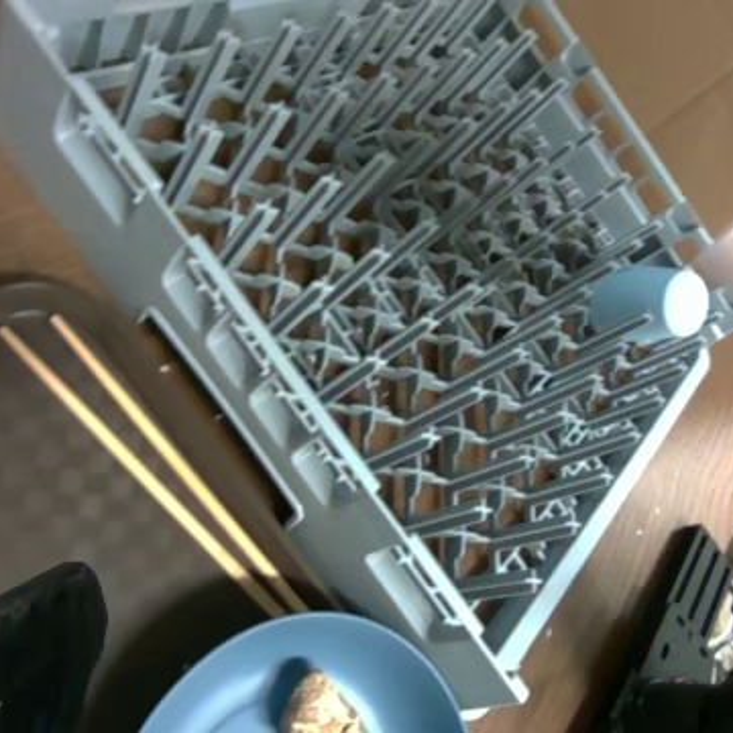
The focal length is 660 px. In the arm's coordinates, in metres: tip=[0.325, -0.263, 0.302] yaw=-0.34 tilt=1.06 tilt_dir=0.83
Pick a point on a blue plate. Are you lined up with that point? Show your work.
Blue plate: at (229, 699)
Where the gripper would land if lowered straight down: (65, 668)
Offset right in the picture ≈ 0.080 m
Offset up in the picture ≈ -0.012 m
Picture right, in the arm's axes = (cos(yaw), sin(yaw)) = (cos(-0.34), sin(-0.34)) = (0.943, -0.333)
Picture up, in the arm's axes = (-sin(yaw), cos(yaw)) = (0.333, 0.943)
Move = offset right × picture right + offset up × picture up = 0.080 × (0.943, -0.333) + (-0.012) × (0.333, 0.943) = (0.071, -0.038) m
New position = tip + move = (0.325, -0.263) + (0.071, -0.038) = (0.396, -0.301) m
Distance to move = √(0.071² + (-0.038)²) = 0.081 m
Lined up (within 0.02 m)? 0.081 ≥ 0.02, so no
